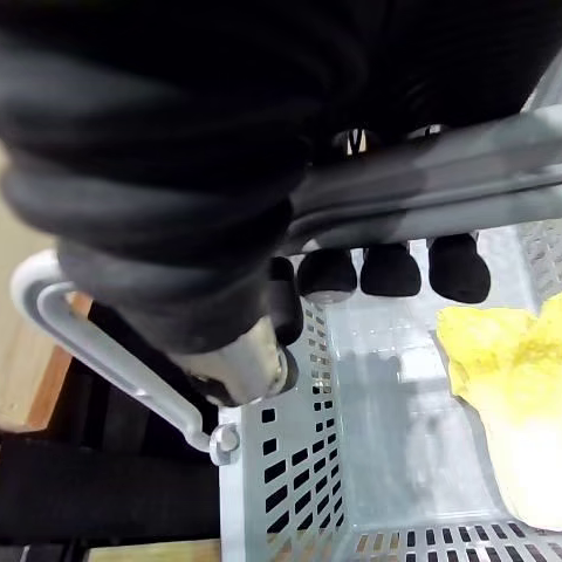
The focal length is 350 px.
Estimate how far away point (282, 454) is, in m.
0.214
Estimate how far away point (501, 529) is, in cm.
26.6
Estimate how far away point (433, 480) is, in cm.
30.6
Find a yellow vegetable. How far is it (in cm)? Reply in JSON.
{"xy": [509, 356], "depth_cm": 28.5}
